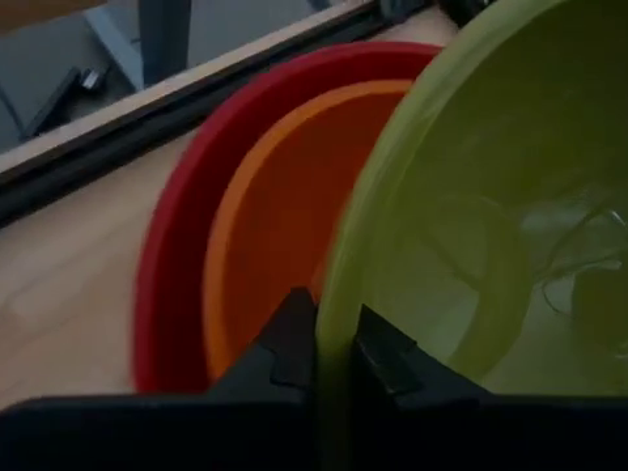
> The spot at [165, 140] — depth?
about 25.9cm
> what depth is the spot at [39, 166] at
about 22.0cm
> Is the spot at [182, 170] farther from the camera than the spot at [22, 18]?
no
